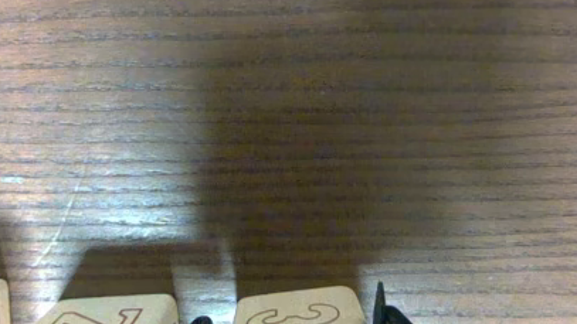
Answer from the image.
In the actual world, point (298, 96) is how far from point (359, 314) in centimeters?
4.9 centimetres.
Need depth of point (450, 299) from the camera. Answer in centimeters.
11.2 centimetres.
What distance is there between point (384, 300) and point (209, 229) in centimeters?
4.6 centimetres.
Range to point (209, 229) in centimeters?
10.8 centimetres.
